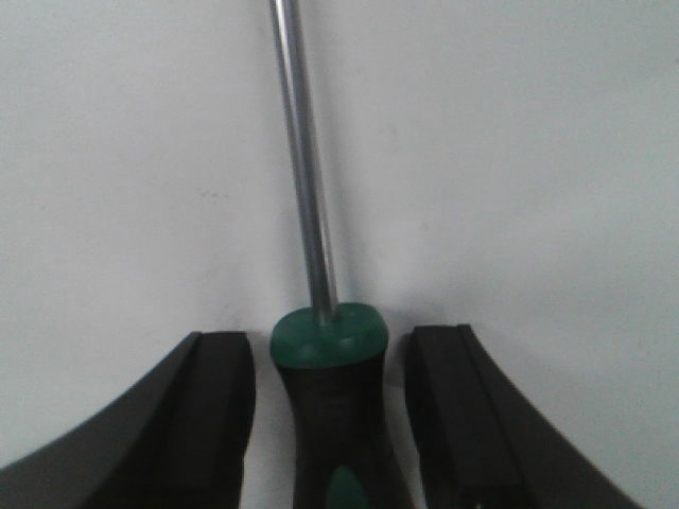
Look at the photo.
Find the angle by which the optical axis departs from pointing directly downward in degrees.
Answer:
14 degrees.
